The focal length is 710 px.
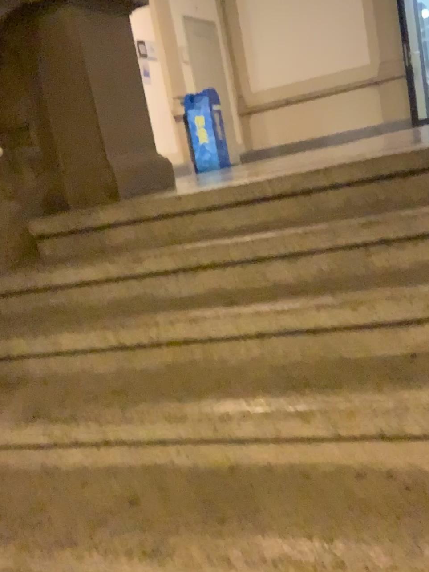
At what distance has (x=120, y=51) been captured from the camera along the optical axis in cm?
332

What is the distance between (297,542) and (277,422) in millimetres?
328

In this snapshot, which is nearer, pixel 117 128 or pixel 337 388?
pixel 337 388

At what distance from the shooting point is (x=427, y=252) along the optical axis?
1.94 meters

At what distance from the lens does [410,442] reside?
1485mm

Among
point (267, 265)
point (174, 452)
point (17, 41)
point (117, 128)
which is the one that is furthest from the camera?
point (117, 128)

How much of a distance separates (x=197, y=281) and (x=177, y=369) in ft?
1.44

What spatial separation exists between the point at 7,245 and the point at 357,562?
199 cm

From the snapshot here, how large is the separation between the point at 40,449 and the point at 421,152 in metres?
1.51

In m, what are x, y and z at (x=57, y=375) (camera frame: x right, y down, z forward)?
(-0.45, 0.26, 2.04)

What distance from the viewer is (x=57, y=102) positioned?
311 cm

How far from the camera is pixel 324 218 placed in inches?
89.3

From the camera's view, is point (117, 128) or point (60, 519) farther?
point (117, 128)

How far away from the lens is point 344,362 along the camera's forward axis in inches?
69.8

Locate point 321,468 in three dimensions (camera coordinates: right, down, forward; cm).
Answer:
(24, 41, 156)

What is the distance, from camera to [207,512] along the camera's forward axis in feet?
4.83

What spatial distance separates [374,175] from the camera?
236 centimetres

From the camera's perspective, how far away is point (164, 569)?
141 centimetres

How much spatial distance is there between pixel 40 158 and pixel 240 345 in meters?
1.60

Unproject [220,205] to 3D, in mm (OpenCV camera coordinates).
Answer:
(23, -289, 2595)

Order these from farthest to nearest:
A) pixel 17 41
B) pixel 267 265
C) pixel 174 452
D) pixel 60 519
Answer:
pixel 17 41 → pixel 267 265 → pixel 174 452 → pixel 60 519

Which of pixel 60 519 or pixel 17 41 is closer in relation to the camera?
pixel 60 519

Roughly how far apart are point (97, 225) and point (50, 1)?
98 centimetres
